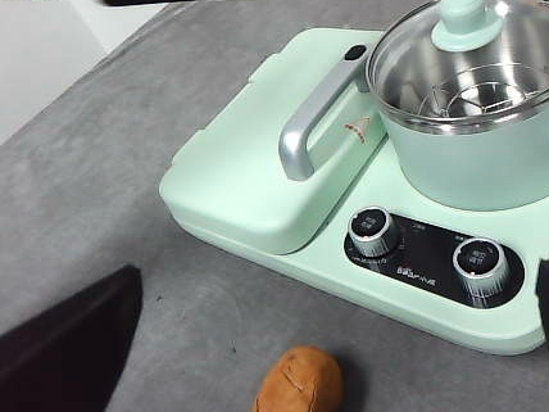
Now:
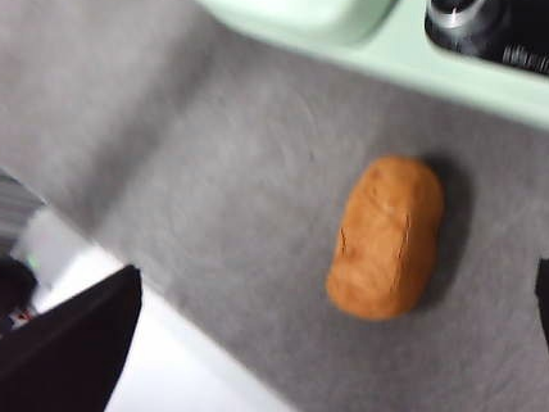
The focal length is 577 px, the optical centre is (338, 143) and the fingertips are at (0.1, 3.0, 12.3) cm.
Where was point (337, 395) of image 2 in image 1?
out of view
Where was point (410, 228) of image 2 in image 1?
[314, 403]
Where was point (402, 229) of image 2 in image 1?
[308, 402]
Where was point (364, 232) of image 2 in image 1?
[276, 404]
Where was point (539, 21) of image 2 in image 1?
[422, 248]
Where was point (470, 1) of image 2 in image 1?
[377, 231]
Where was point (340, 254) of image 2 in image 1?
out of view
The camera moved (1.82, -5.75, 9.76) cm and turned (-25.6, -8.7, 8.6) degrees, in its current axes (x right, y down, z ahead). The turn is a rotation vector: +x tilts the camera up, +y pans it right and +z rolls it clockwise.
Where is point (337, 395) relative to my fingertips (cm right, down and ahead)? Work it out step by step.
In image 1: out of view, so can't triangulate
Depth: about 33.9 cm
Right of the camera = (x - centre x) * depth / focal length = (337 - 338) * 33.9 / 577 = -0.1 cm
Down from the camera = (y - centre y) * depth / focal length = (395 - 143) * 33.9 / 577 = 14.8 cm
Offset = (right, down, depth) - fingertips = (-0.1, 14.8, 33.9) - (0.1, 3.0, 12.3) = (-0.2, 11.8, 21.6) cm
Would closing now pinch that exact spot? no
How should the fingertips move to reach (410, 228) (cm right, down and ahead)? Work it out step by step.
In image 1: (314, 403)
Lens distortion: small
Without the rotation = (314, 403) rotated by (25.6, 8.7, -8.6) degrees = (419, 125)
Shift in y = 125 - 228 = -103 px
Pixels from centre = 125 - 143 = -18 px
Depth = (focal length * move down - pixels from centre * move ahead) / shift = (577 * (-5.75) - (-18) * 9.76) / (-103) = (-3317.75 - (-175.68)) / (-103) = -3142.07 / (-103) = 30.5 cm
Right of the camera = (x - centre x) * depth / focal length = (410 - 338) * 30.5 / 577 = 3.8 cm
Down from the camera = (y - centre y) * depth / focal length = (228 - 143) * 30.5 / 577 = 4.5 cm
Offset = (right, down, depth) - fingertips = (3.8, 4.5, 30.5) - (0.1, 3.0, 12.3) = (3.7, 1.5, 18.2) cm
Would closing now pinch that exact spot? no
